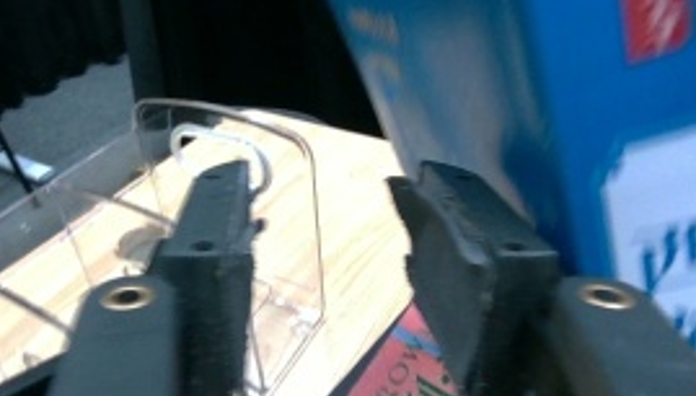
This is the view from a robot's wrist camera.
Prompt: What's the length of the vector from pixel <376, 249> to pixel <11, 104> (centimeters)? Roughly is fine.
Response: They're about 226 centimeters apart.

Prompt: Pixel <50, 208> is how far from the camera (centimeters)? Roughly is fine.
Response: About 33 centimeters from the camera.

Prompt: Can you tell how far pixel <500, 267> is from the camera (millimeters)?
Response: The camera is 80 millimeters from pixel <500, 267>.

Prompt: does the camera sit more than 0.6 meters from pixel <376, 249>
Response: No.

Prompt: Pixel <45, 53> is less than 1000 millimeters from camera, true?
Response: No.

